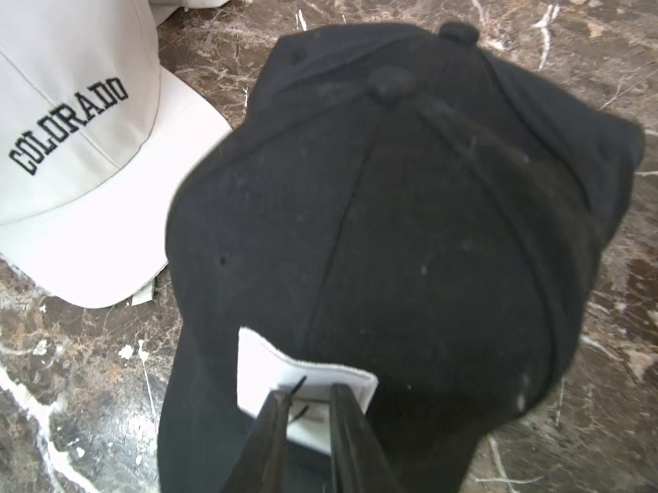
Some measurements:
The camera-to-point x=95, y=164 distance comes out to 177 mm.
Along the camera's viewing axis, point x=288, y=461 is 63 mm out.
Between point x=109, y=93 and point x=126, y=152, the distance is 36 mm.
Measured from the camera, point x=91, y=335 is 179 mm away.
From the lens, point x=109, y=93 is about 168 mm away.
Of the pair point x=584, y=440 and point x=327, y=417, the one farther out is point x=584, y=440.
